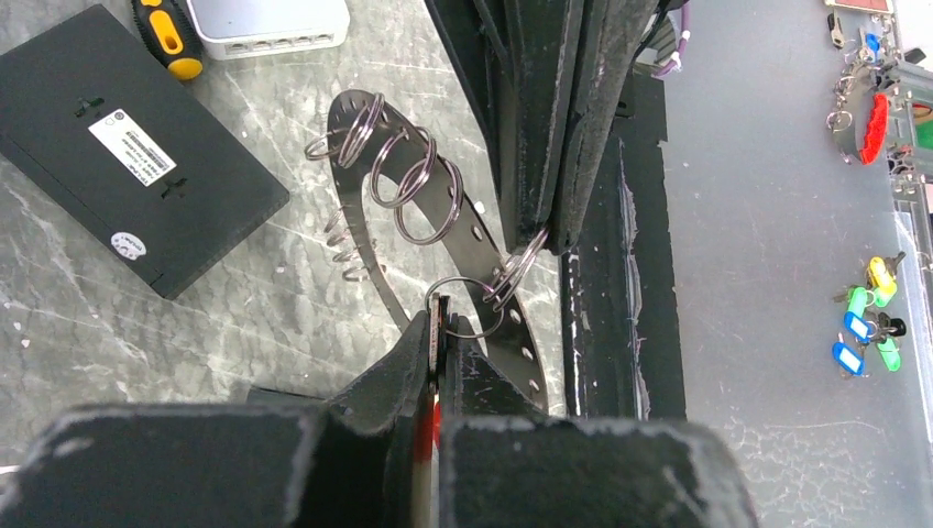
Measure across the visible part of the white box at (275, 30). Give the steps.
Physical size ≈ 10.0 cm
Endpoints: (196, 30), (347, 30)
Size in pixels = 347 - 196 = 151 px
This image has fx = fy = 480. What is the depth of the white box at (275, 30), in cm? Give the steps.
Distance = focal length · physical size / size in pixels = 480 · 10.0 / 151 = 31.8 cm
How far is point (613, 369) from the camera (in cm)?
41.7
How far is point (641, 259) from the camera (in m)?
0.441
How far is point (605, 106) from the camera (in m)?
0.087
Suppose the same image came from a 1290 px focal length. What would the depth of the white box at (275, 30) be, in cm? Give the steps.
Distance = focal length · physical size / size in pixels = 1290 · 10.0 / 151 = 85.4 cm
